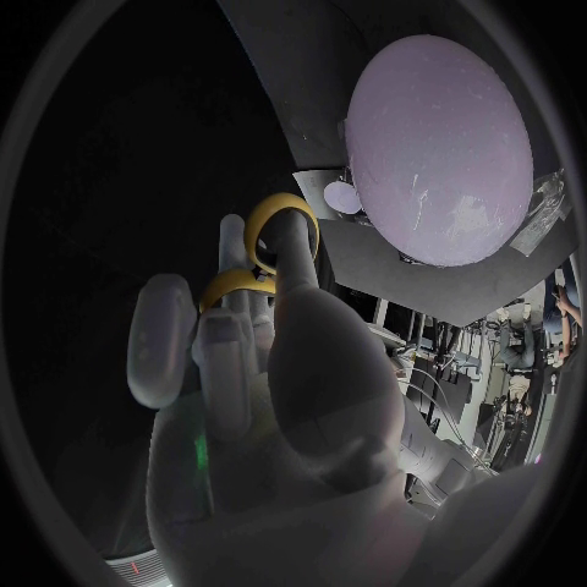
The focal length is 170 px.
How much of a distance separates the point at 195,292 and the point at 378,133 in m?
0.54

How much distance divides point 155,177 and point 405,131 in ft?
1.58

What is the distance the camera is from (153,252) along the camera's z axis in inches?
13.28

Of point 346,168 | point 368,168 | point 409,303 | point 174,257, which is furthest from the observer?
point 409,303

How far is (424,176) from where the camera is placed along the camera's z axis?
0.07 metres

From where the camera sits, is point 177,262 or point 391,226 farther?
point 177,262

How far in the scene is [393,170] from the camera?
85 millimetres

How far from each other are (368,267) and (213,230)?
1.675 ft

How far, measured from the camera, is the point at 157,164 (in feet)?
0.92

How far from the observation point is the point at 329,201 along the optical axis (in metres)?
0.33

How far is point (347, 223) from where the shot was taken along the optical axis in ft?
1.27

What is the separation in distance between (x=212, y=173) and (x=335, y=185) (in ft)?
1.22

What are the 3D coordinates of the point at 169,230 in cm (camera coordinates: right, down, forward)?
(-32.2, -13.3, 36.1)

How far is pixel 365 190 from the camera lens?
0.12m

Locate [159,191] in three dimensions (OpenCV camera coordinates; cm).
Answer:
(-32.7, -20.5, 30.9)

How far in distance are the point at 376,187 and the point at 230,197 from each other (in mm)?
514

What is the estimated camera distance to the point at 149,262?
33.3 cm

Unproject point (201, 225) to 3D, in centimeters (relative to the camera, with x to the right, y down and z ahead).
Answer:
(-26.7, -16.2, 44.2)

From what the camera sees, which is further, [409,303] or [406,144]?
[409,303]

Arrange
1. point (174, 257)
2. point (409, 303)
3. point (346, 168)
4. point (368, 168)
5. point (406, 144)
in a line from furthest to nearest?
point (409, 303) > point (174, 257) > point (346, 168) > point (368, 168) > point (406, 144)

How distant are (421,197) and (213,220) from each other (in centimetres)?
52.9

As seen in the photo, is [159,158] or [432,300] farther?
[432,300]

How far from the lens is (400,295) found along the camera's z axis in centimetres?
51.8
